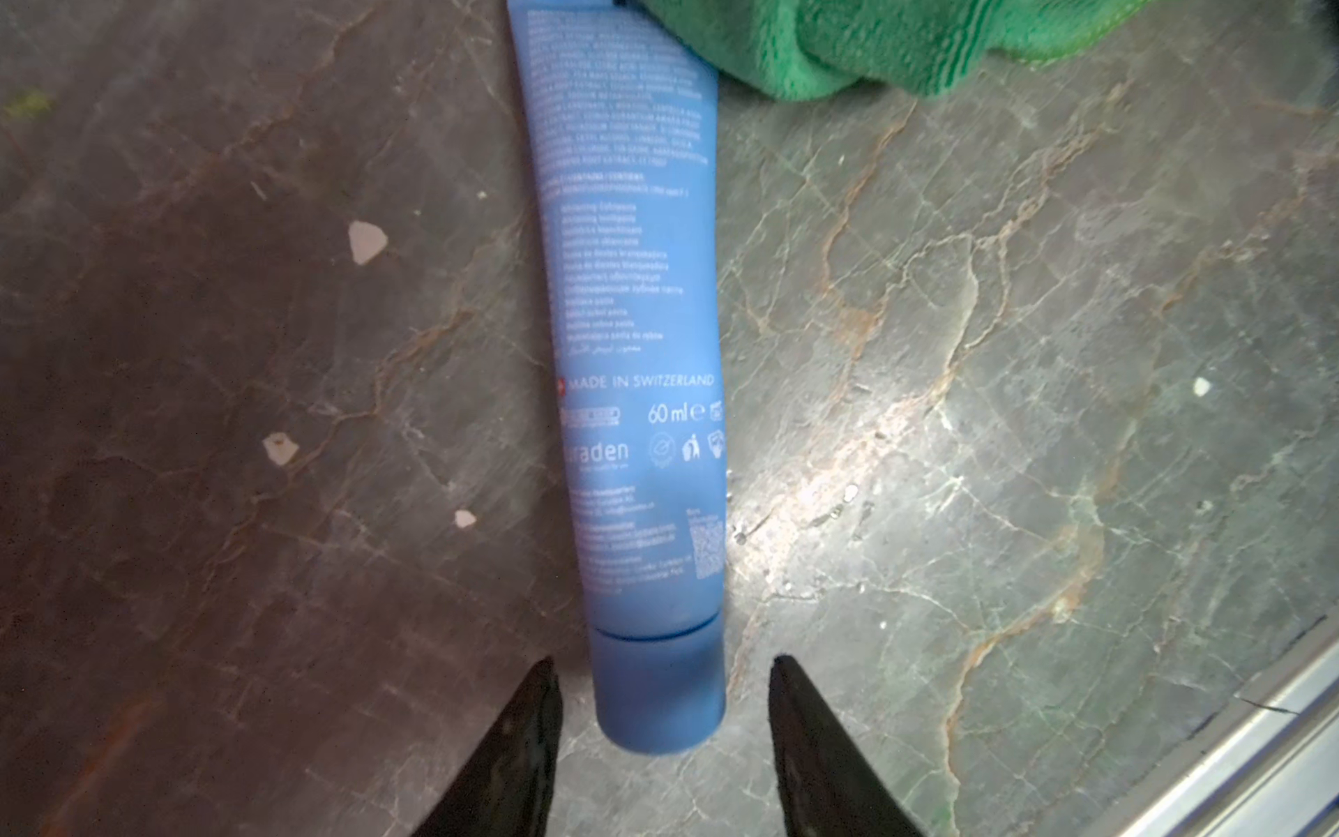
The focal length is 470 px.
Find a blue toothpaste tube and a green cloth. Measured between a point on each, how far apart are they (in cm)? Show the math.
Blue toothpaste tube: pixel (637, 363), depth ~ 9.2 cm
Green cloth: pixel (870, 35), depth ~ 8.6 cm
Gap across the image ~ 7.1 cm
Depth gap = 9.2 - 8.6 = 0.6 cm
Straight-line distance = sqrt(gap across the image**2 + depth gap**2) = sqrt(7.1**2 + 0.6**2) = 7.1 cm
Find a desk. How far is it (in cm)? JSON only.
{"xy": [1015, 363], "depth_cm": 12.3}
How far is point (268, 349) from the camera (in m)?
0.107
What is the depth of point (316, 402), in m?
0.108
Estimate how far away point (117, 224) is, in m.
0.102
